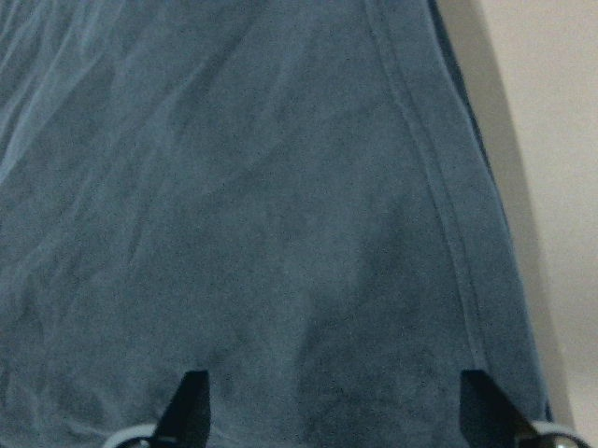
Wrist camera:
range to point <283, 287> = 185 mm
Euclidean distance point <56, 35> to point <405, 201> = 219 mm
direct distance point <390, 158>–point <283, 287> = 70 mm
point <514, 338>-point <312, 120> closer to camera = point <514, 338>
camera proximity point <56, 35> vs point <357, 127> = point <357, 127>
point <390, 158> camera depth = 172 mm
